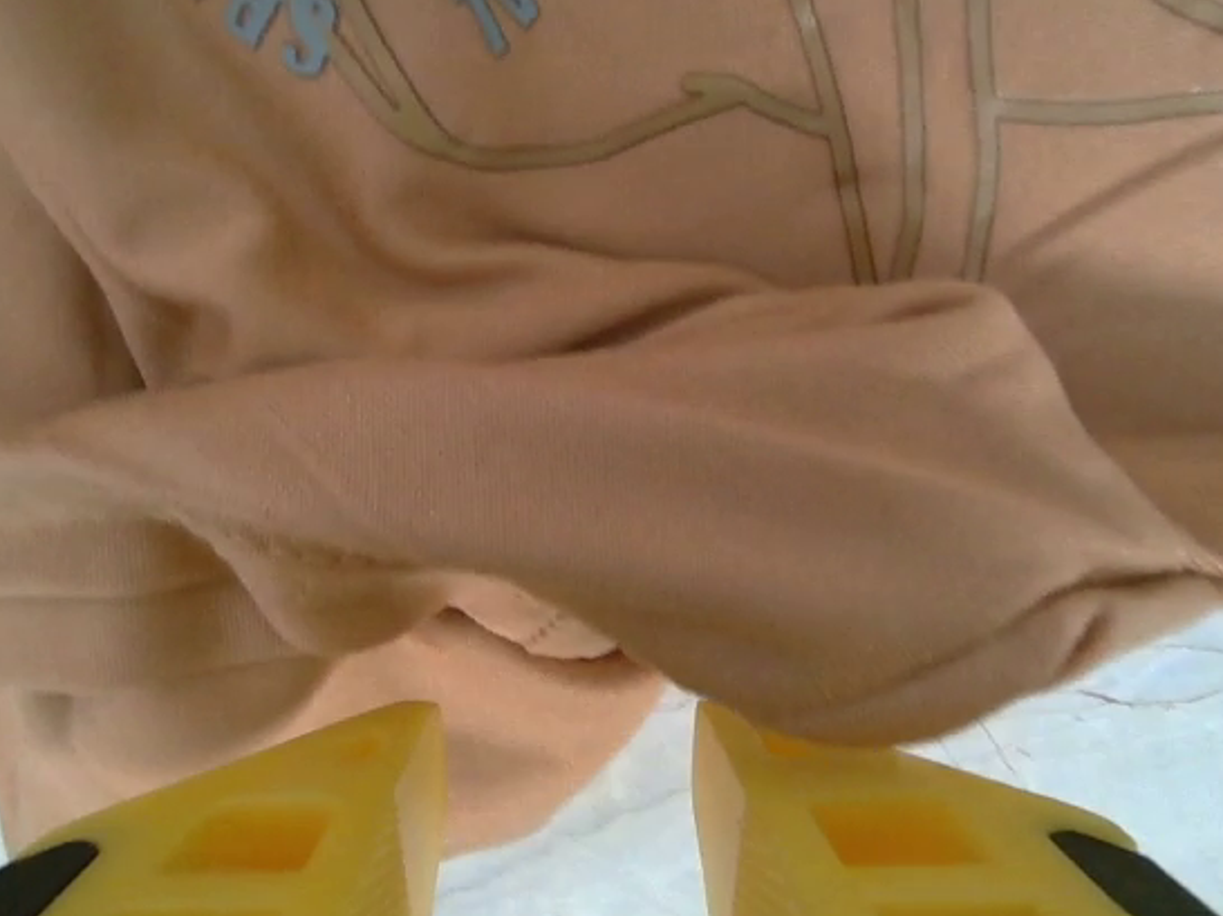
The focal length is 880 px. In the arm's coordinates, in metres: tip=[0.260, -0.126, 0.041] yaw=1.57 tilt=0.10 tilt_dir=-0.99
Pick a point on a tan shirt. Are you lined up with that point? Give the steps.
Tan shirt: pixel (596, 502)
Going straight down, the gripper lands at: (576, 662)
Offset right in the picture ≈ 0.002 m
Offset up in the picture ≈ 0.032 m
Picture right, in the arm's axes = (cos(yaw), sin(yaw)) = (cos(1.57), sin(1.57)) = (0.001, 1.000)
Picture up, in the arm's axes = (-sin(yaw), cos(yaw)) = (-1.000, 0.001)
Move = offset right × picture right + offset up × picture up = 0.002 × (0.001, 1.000) + 0.032 × (-1.000, 0.001) = (-0.032, 0.002) m
Goal = tip + move = (0.260, -0.126) + (-0.032, 0.002) = (0.228, -0.124) m
Distance to move = √((-0.032)² + 0.002²) = 0.032 m
Lined up (within 0.02 m)? 0.032 ≥ 0.02, so no
